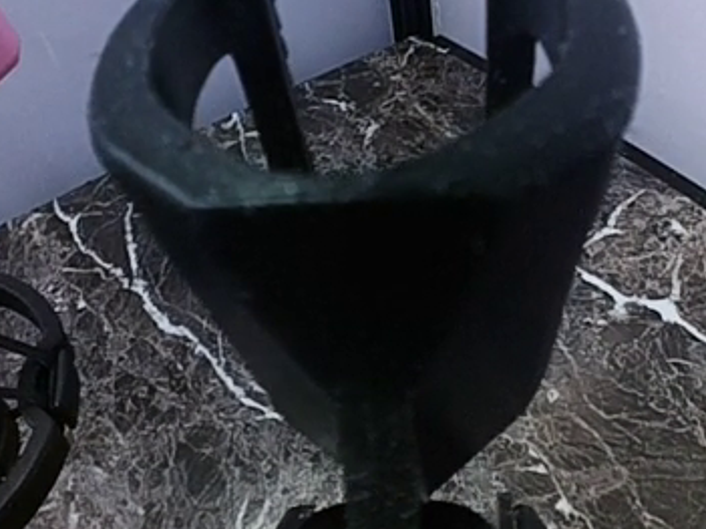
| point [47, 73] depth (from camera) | 497 mm. |
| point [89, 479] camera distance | 331 mm. |
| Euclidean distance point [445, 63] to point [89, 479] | 423 mm. |
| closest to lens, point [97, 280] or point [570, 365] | Point [570, 365]. |
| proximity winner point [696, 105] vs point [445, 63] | Point [696, 105]. |
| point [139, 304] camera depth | 414 mm. |
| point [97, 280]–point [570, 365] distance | 296 mm. |
